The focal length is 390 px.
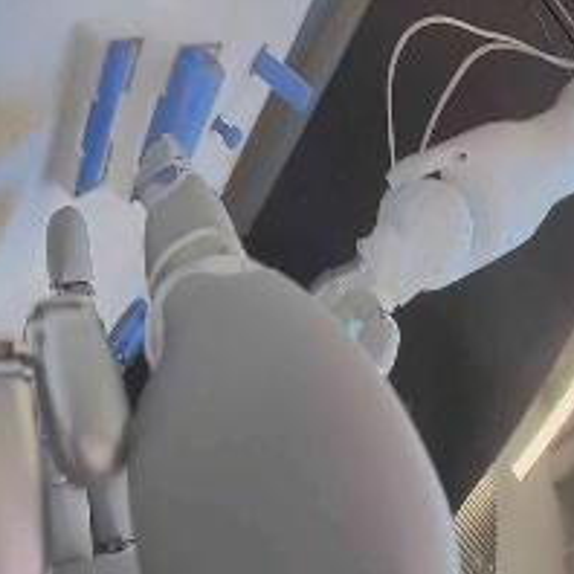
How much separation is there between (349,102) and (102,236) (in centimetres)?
64.5

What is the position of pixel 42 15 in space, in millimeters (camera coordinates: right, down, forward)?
(-65, -66, 89)

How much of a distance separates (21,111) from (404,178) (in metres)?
0.390

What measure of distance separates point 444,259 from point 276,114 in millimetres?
232

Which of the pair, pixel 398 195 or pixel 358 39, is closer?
pixel 398 195

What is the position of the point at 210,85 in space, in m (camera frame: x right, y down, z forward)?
(-0.029, -0.068, 0.157)

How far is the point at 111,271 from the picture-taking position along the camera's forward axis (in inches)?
9.79

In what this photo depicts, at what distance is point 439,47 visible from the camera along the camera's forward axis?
68.1 centimetres

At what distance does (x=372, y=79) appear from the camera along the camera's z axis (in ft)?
2.377

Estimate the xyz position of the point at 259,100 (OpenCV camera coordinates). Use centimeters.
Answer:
(-1.9, -13.1, 33.7)

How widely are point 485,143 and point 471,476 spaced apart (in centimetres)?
109.4

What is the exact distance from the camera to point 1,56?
0.269ft

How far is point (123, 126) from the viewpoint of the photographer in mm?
141

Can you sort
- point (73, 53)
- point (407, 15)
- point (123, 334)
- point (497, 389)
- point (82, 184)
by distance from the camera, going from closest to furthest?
1. point (73, 53)
2. point (82, 184)
3. point (123, 334)
4. point (407, 15)
5. point (497, 389)

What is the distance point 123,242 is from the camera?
0.787 feet

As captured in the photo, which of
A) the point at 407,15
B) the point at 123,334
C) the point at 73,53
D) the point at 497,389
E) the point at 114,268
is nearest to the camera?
the point at 73,53

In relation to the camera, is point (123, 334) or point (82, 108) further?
point (123, 334)

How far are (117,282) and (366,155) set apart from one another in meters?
0.626

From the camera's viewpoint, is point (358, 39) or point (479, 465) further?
point (479, 465)

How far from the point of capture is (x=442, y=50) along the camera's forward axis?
2.239 ft

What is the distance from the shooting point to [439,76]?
0.700m

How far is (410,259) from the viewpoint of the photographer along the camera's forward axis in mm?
403

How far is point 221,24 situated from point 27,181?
12.9cm
